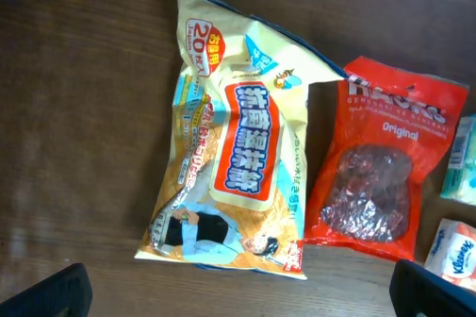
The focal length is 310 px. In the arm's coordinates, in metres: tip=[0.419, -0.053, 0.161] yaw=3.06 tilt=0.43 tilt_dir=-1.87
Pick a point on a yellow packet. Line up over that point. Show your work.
Yellow packet: pixel (228, 223)
Spot straight below the gripper: (223, 210)
Error right in the image ≈ 0.003 m
Error up in the image ≈ -0.009 m
Image right, in the arm's axes = (cos(yaw), sin(yaw)) = (cos(3.06), sin(3.06)) = (-0.997, 0.082)
Image up, in the arm's axes = (-sin(yaw), cos(yaw)) = (-0.082, -0.997)
Move = error right * image right + error up * image up = 0.003 * (-0.997, 0.082) + (-0.009) * (-0.082, -0.997) = (-0.002, 0.009) m
Target = tip + move = (0.419, -0.053) + (-0.002, 0.009) = (0.417, -0.044) m
Length of the move = sqrt((-0.002)^2 + 0.009^2) = 0.009 m
Lined up before moving (within 0.02 m)? 0.009 < 0.02, so yes
